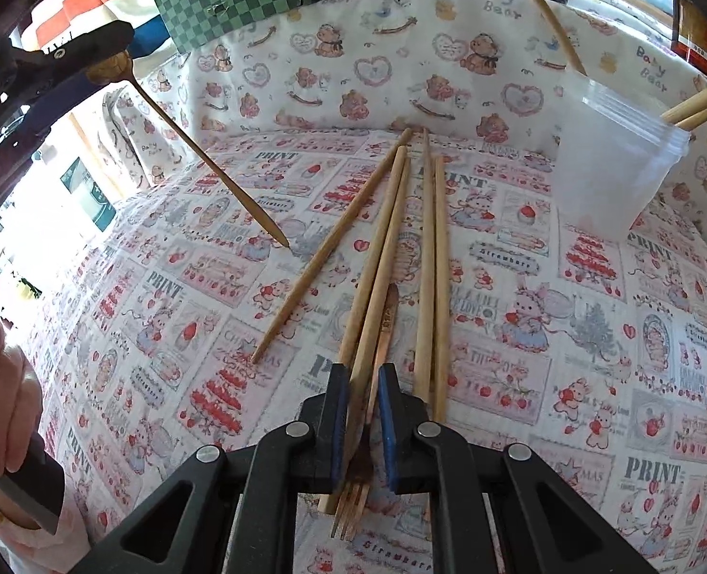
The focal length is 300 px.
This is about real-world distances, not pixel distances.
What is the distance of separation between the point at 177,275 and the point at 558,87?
338mm

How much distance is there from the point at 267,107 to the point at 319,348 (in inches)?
11.15

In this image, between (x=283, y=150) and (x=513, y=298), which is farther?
(x=283, y=150)

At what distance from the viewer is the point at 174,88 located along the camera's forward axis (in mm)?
283

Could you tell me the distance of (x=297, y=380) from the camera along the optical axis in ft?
0.458

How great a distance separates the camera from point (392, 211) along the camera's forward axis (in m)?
0.191

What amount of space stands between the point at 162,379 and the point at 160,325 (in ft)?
0.141

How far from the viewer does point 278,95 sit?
264 millimetres

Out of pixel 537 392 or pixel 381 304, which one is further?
pixel 381 304

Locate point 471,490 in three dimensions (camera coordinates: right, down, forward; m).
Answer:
(0.026, 0.046, 0.051)

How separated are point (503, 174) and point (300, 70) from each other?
0.217m

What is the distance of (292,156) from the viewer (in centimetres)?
26.4

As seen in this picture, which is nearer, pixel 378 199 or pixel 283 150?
pixel 378 199

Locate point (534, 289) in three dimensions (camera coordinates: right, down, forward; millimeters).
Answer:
(101, 1, 142)

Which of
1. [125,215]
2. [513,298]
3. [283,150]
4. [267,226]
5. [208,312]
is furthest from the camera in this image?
[125,215]

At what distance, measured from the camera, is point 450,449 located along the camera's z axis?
0.066 meters

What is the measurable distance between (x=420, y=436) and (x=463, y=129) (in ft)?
0.839

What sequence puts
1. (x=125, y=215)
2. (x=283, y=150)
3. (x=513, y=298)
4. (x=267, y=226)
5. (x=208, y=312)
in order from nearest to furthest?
(x=513, y=298) → (x=208, y=312) → (x=267, y=226) → (x=283, y=150) → (x=125, y=215)

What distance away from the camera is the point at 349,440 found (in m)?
0.112

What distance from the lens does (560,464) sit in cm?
9.0

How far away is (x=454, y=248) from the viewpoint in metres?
0.167

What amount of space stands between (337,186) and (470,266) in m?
0.120

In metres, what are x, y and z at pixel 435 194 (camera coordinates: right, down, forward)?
(0.057, -0.064, 0.192)
